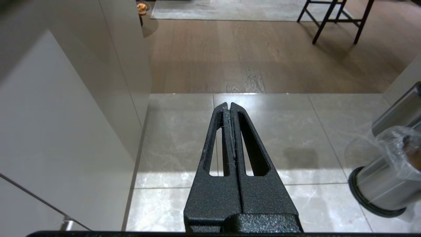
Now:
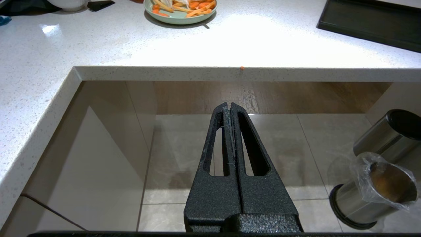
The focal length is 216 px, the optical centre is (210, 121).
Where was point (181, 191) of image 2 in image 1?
[179, 174]
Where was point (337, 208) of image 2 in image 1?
[359, 192]
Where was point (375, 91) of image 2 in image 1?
[391, 72]
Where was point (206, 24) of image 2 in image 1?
out of view
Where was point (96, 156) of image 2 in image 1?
[60, 103]
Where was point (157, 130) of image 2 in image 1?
[152, 110]
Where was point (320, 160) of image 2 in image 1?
[335, 142]
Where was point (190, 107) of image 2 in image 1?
[189, 86]
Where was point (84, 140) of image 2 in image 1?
[37, 72]
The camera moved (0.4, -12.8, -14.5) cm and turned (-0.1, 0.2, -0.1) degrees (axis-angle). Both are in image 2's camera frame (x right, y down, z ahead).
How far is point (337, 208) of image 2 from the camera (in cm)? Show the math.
Match in image 1: (359, 192)
Lens distortion: small
With the camera's turn undone = (359, 192) rotated by (0.1, -0.2, 0.1) degrees = (358, 192)
Parallax in x = 358 − 337 = 21 px
Pixels from centre = 358 − 210 = 148 px
Depth = (focal length × move right − pixels from centre × move ahead) ÷ parallax = (216 × 0.4 − 148 × (-14.5)) ÷ 21 = (86.4 − (-2146)) ÷ 21 = 2232.4 ÷ 21 = 106.3 cm
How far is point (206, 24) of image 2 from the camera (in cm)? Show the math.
Match in image 1: out of view, so can't triangulate
Estimated depth ≈ 54.0 cm
